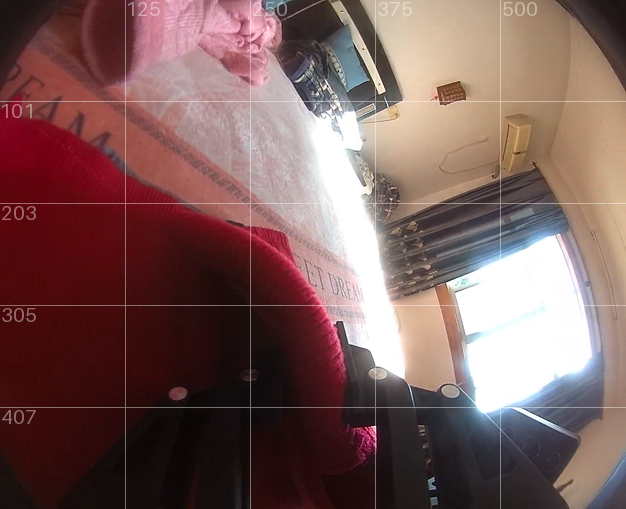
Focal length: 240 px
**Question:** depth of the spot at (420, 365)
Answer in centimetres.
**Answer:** 224.4cm

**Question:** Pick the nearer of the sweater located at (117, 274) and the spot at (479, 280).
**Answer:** the sweater located at (117, 274)

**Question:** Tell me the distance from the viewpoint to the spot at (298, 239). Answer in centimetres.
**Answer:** 37.1cm

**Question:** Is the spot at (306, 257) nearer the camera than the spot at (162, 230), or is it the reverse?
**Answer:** the spot at (162, 230)

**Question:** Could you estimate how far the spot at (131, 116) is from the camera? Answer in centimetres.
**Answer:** 13.1cm

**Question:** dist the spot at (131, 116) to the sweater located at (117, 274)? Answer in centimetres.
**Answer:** 14.3cm

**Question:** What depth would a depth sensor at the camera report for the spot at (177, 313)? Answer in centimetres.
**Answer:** 13.1cm

